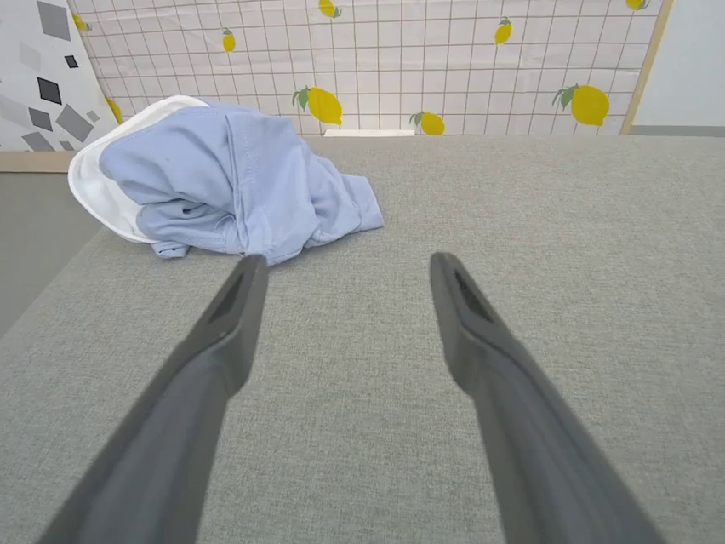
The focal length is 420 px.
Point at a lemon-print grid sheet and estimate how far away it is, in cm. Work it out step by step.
Position in the image: (448, 41)
Endpoints: (84, 40), (650, 40)
Size in the image = 650 − 84 = 566 px
Actual size ≈ 122.9 cm
Distance from the camera = focal length × actual size ÷ size in the image = 420 × 122.9 ÷ 566 = 91.2 cm
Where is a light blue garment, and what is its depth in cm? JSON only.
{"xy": [225, 177], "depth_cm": 32.7}
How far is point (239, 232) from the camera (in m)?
0.327
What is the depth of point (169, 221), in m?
0.332
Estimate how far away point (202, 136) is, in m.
0.320
